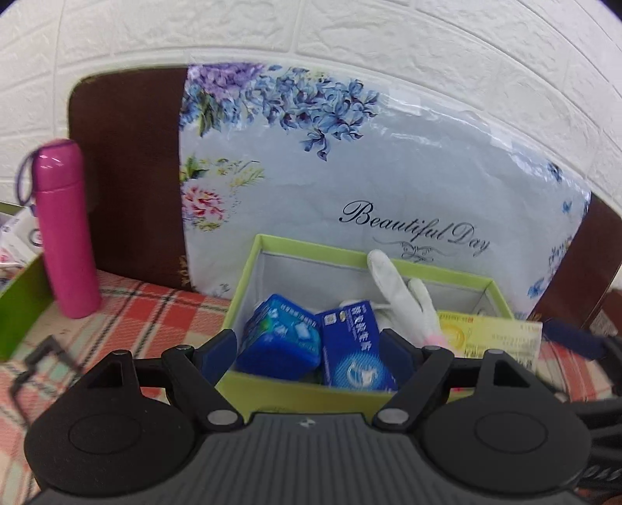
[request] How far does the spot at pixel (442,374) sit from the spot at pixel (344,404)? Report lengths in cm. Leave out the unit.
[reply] 11.1
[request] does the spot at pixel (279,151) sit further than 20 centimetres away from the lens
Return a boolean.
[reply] True
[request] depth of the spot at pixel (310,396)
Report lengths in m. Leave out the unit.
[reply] 0.168
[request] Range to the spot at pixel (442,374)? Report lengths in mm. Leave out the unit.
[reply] 78
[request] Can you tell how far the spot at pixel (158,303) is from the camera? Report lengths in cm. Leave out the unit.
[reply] 30.2
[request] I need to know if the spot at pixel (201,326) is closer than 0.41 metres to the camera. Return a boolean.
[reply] True
